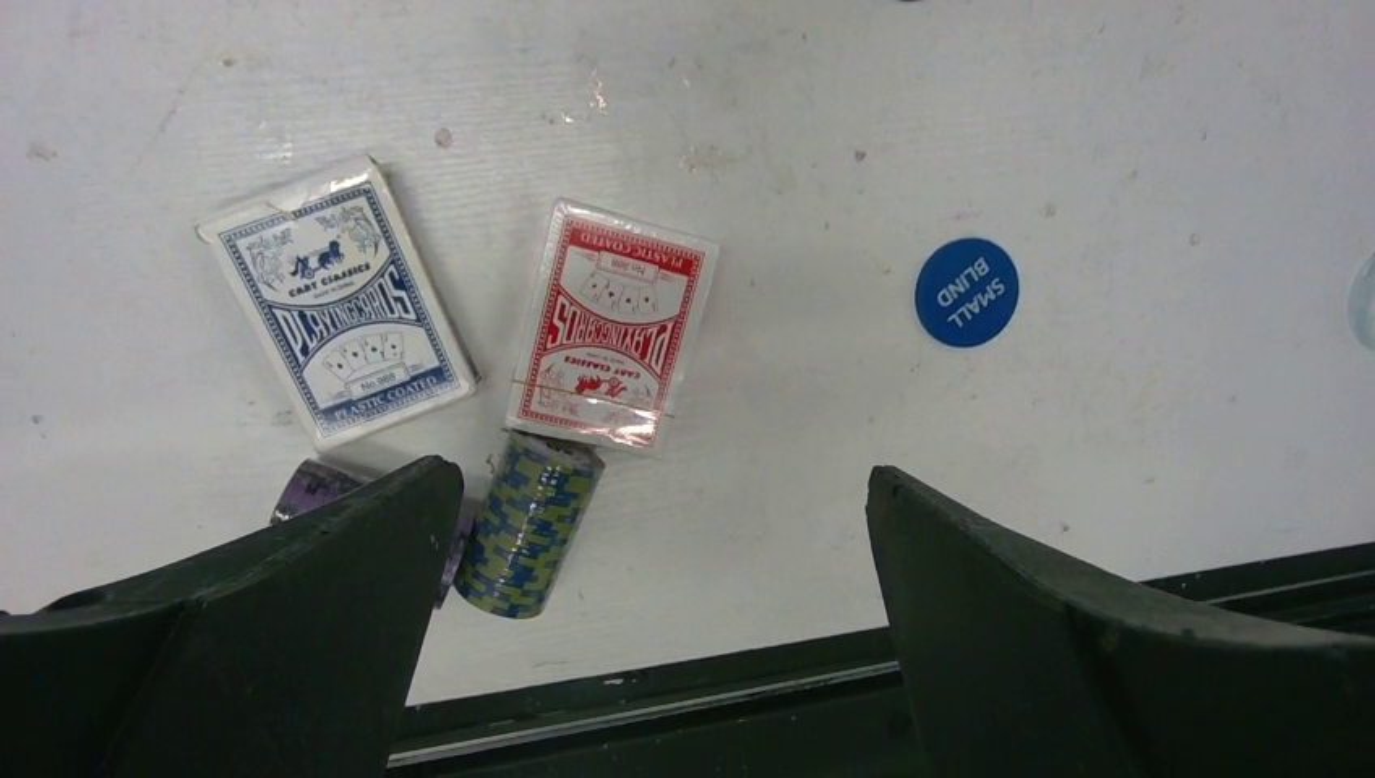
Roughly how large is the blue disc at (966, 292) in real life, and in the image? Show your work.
True size ≈ 4.9 cm
Endpoints: (928, 331), (1006, 253)
Size in pixels = √((1006 − 928)² + (331 − 253)²) = 110 px
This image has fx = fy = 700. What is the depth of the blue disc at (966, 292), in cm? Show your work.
Depth = focal length × true size ÷ size in pixels = 700 × 4.9 ÷ 110 = 31.2 cm
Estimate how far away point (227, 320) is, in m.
0.266
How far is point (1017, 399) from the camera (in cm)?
33.0
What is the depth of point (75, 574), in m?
0.277
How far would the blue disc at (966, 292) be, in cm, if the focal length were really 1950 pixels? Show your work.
Depth = focal length × true size ÷ size in pixels = 1950 × 4.9 ÷ 110 = 86.9 cm
